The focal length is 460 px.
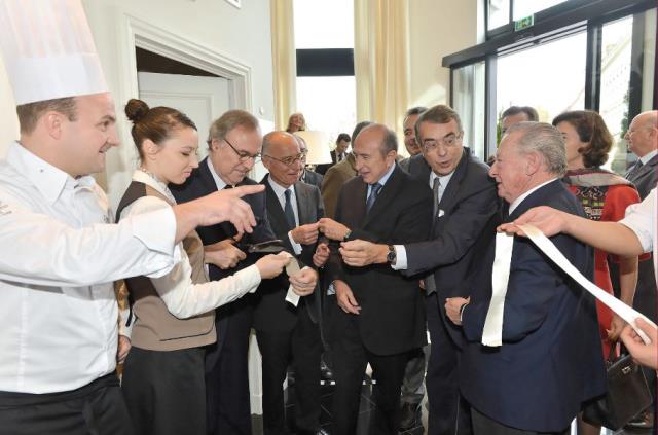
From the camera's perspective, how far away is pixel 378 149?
2438 millimetres

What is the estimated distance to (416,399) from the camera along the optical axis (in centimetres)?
320

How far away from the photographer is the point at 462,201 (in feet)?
7.75

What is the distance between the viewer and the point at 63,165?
121 centimetres

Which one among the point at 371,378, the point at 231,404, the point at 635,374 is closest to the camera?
the point at 635,374

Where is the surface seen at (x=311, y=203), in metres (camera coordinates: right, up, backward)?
(-0.11, 0.09, -2.94)

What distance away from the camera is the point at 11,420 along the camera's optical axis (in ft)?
3.73

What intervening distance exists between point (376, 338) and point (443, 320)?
0.38 metres

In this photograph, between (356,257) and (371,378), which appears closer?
(356,257)

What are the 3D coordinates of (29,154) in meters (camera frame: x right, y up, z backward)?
(-0.76, 0.16, -1.17)

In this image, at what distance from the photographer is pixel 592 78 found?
4777 millimetres

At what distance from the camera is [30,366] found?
116cm

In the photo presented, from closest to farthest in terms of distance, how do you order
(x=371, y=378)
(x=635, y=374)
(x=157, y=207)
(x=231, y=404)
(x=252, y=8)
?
(x=157, y=207) → (x=635, y=374) → (x=231, y=404) → (x=371, y=378) → (x=252, y=8)

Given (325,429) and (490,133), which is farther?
(490,133)

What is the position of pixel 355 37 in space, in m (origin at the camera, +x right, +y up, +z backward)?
(0.41, 2.82, -7.25)

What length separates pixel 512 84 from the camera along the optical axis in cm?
624

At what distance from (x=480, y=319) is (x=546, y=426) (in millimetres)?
413

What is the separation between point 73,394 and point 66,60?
2.90 ft

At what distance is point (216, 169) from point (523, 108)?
248 cm

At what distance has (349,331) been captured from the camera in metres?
2.48

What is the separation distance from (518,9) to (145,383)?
6.74 metres

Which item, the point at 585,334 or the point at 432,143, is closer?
the point at 585,334

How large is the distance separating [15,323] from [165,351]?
1.92 ft
